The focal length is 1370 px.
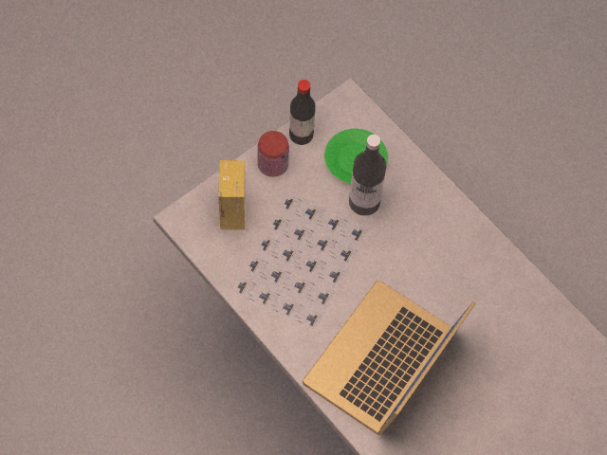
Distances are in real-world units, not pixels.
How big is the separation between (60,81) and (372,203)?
1.442m

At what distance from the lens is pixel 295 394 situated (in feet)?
12.630

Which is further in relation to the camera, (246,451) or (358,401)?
(246,451)

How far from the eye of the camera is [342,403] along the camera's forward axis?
3.075 metres

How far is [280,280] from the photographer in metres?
3.214

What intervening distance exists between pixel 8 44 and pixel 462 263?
1824 mm

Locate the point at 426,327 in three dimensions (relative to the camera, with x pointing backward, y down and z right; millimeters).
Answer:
(-3159, 231, 283)

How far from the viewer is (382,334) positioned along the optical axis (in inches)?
123.98

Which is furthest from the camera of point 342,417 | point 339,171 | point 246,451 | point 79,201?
point 79,201

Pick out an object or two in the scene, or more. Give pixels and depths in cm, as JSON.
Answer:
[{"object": "jar", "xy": [272, 154], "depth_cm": 324.0}, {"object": "box", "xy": [231, 194], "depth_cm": 311.5}]

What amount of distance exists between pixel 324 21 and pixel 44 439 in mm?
1600

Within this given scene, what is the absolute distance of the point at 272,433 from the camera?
3799 millimetres

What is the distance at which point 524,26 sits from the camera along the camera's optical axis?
173.82 inches

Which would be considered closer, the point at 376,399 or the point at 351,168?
the point at 376,399

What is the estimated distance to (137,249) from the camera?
4.031 m

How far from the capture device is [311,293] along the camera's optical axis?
3.202 m

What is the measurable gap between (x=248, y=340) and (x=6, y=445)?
2.391 feet

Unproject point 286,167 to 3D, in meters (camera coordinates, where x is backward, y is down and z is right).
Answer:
(-3.325, -0.146, -0.040)
